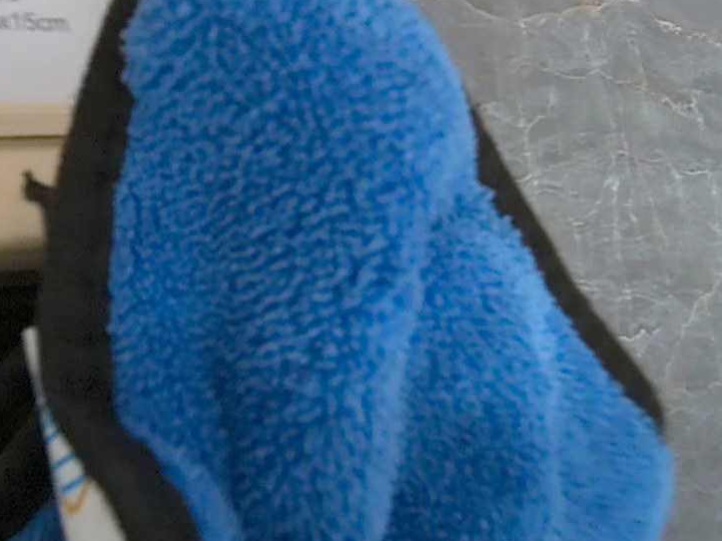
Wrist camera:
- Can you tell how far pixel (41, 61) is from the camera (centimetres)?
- 10.8 cm
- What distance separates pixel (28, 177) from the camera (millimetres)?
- 91 mm
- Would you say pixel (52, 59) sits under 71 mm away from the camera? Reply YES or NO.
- NO
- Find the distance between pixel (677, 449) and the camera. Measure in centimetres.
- 22.7 cm
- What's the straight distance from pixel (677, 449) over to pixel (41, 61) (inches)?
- 8.1 in
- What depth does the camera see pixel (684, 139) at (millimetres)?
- 257 mm
